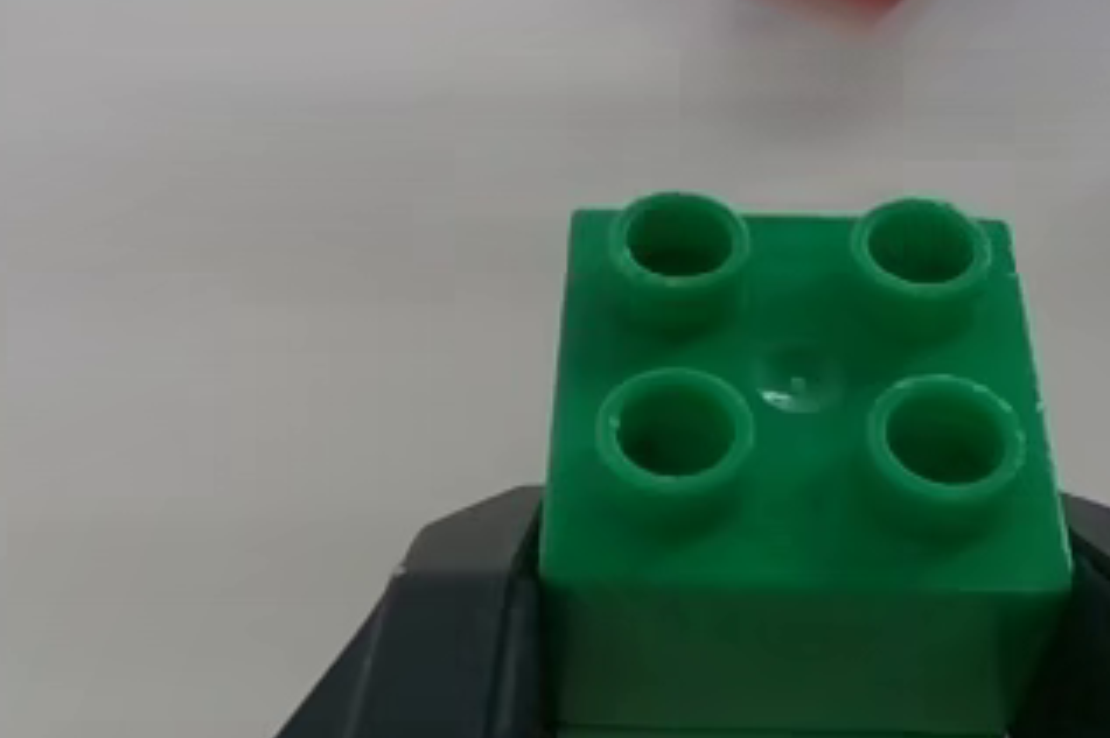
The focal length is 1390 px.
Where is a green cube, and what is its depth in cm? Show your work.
Position in the image: (796, 494)
Edges: (544, 510), (1063, 522)
Size in the image = √((1063 - 544)² + (522 - 510)²) = 519 px
Physical size ≈ 3.1 cm
Distance = focal length × physical size / size in the image = 1390 × 3.1 / 519 = 8.3 cm
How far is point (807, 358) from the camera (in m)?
0.089
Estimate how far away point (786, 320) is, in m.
0.091
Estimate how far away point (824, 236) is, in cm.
9.6
